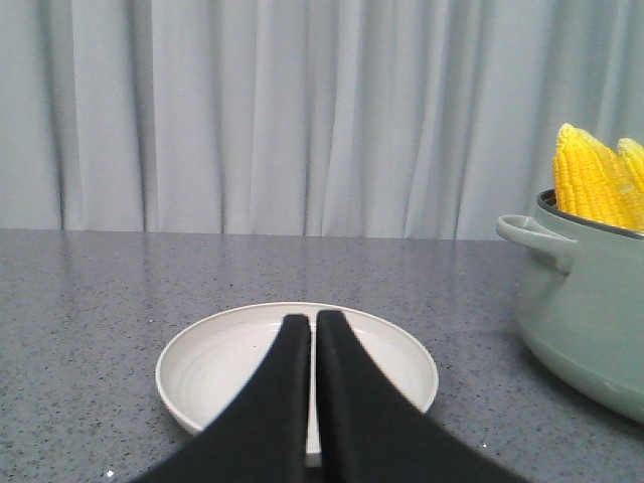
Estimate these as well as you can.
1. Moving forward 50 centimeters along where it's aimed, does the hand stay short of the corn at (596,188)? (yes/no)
no
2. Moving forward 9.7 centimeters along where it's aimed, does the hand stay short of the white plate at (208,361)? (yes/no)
yes
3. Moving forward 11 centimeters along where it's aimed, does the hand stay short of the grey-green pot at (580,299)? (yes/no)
yes
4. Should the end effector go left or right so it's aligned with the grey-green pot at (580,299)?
right
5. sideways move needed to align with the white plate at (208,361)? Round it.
0.08 meters left
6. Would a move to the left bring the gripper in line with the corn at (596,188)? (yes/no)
no
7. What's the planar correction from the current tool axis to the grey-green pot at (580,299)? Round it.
0.18 meters right, 0.10 meters down
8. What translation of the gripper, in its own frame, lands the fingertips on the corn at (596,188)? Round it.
0.23 meters right, 0.05 meters down, 0.27 meters forward
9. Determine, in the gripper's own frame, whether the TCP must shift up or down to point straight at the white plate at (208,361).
down
